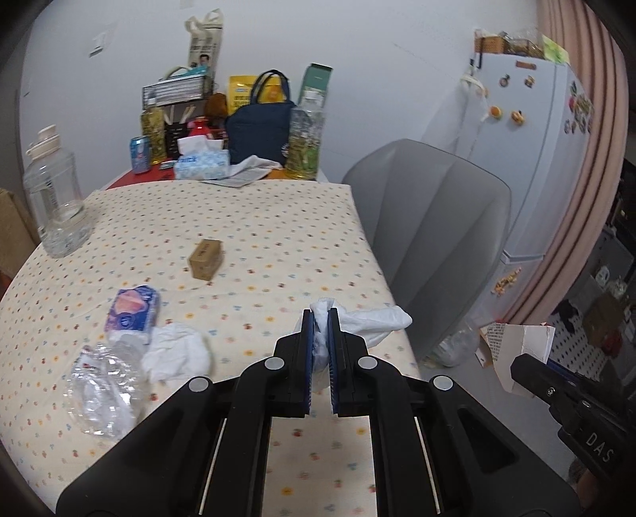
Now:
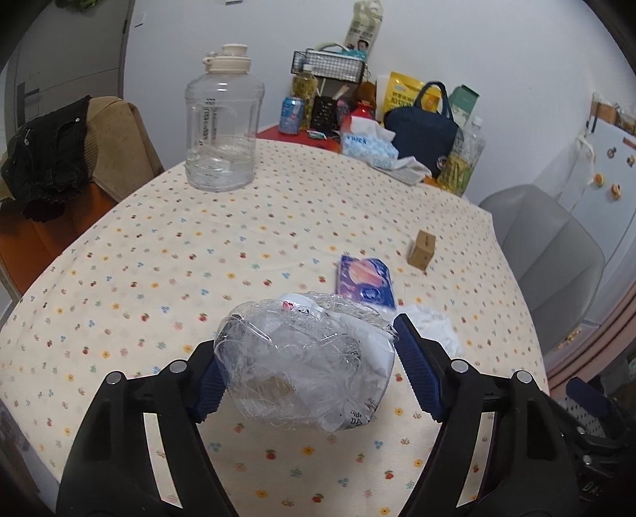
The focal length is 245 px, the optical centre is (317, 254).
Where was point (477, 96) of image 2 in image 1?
[330, 69]
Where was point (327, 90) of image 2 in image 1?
[176, 116]
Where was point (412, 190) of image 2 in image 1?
[241, 192]
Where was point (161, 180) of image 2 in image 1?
[33, 257]
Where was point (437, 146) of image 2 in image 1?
[279, 136]
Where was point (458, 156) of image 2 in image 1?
[297, 138]
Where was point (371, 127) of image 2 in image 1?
[201, 142]
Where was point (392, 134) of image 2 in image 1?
[220, 142]
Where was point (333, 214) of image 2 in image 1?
[139, 249]
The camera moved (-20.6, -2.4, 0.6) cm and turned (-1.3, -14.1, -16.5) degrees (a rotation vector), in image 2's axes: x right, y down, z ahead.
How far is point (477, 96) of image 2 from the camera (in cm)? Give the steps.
Match in image 1: (330, 69)
Lens distortion: too large to triangulate
Depth by eye ≈ 64.4 cm
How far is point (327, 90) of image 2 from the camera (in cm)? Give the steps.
Match in image 1: (176, 116)
Lens distortion: too large to triangulate
Depth by eye ≈ 73.5 cm
